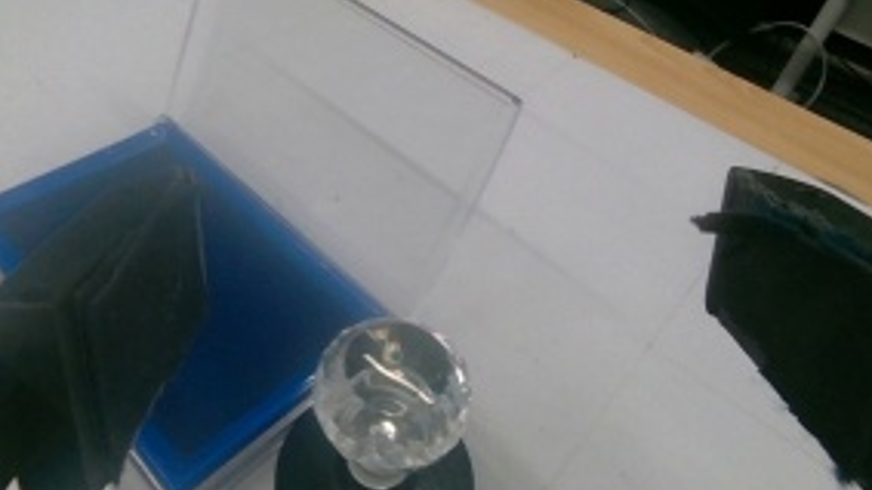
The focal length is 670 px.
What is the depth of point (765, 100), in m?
0.411
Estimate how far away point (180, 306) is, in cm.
8.9
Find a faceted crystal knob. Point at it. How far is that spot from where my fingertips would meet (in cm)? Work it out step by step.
Where the fingertips would meet: pixel (455, 223), depth ≈ 11.2 cm
Faceted crystal knob: pixel (392, 392), depth ≈ 13.9 cm
Forward = object depth - fingertip depth = 13.9 - 11.2 = 2.7 cm
Right of the fingertips ≈ -1.1 cm
Down from the fingertips ≈ 3.7 cm
Distance = sqrt(forward^2 + right^2 + down^2) = sqrt(2.7^2 + (-1.1)^2 + 3.7^2) = 4.7 cm
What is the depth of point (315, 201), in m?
0.246
